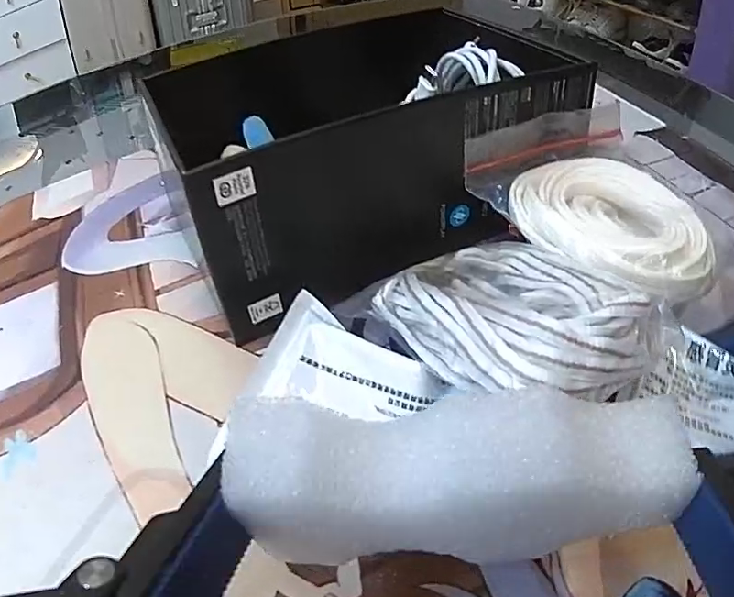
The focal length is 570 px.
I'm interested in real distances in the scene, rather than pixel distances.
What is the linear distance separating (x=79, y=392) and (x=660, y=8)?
1698 millimetres

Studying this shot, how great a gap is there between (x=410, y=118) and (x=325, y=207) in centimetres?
4.2

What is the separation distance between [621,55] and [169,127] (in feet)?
1.353

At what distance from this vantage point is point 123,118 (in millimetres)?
433

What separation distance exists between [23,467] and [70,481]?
25 millimetres

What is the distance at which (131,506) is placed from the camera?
16.2 centimetres

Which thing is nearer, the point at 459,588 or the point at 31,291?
the point at 459,588

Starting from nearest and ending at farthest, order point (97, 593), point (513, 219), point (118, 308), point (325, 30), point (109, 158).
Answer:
point (97, 593)
point (513, 219)
point (118, 308)
point (325, 30)
point (109, 158)

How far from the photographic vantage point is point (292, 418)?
0.104 meters

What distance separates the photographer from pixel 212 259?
184mm

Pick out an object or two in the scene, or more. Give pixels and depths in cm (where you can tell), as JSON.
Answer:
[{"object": "black open box", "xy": [343, 159], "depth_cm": 18.5}, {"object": "white cable", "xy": [471, 71]}, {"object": "printed mat", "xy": [40, 387], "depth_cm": 20.3}]

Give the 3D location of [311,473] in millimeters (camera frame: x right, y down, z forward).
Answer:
(-11, 31, 97)

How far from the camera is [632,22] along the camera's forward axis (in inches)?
61.33

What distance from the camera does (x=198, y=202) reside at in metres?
0.170

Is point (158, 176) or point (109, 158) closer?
point (158, 176)

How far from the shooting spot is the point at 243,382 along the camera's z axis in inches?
7.77

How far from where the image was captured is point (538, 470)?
0.092m

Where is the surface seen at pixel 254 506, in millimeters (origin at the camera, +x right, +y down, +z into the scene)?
(-21, 37, 95)
